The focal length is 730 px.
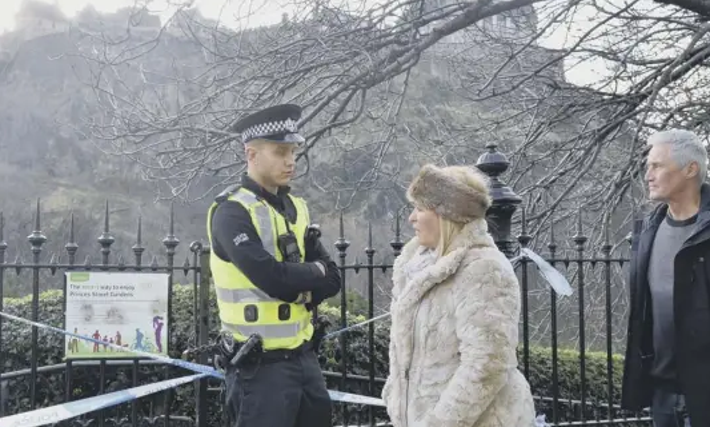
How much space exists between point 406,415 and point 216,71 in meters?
4.10

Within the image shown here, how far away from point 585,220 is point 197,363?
6231 millimetres

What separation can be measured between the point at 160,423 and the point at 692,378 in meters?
4.87

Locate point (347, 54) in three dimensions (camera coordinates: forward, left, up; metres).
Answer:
(5.82, 0.06, 1.26)

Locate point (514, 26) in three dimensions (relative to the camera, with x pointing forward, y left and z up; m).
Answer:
(7.35, -1.60, 1.87)

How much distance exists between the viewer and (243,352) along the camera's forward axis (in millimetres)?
3049

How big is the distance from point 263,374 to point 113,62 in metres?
3.09

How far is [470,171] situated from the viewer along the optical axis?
2.80m

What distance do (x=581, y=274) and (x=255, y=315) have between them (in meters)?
2.53

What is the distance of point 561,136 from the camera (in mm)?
9936

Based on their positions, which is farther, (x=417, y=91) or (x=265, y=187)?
(x=417, y=91)

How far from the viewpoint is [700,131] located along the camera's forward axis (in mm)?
7764

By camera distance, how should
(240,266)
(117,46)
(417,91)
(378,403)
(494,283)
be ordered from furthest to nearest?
1. (417,91)
2. (117,46)
3. (378,403)
4. (240,266)
5. (494,283)

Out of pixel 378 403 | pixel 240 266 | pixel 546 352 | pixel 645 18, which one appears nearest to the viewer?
pixel 240 266

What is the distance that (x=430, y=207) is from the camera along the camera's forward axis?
9.09ft

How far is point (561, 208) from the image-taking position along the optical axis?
8529mm

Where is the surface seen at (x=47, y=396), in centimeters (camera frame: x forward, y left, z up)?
(647, 273, -162)

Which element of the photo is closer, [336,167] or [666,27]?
[666,27]

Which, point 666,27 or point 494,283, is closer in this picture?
point 494,283

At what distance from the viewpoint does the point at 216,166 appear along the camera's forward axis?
5.82m

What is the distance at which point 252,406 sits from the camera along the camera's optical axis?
307 centimetres

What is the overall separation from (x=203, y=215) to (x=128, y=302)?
28430 millimetres

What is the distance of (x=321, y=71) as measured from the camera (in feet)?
19.8
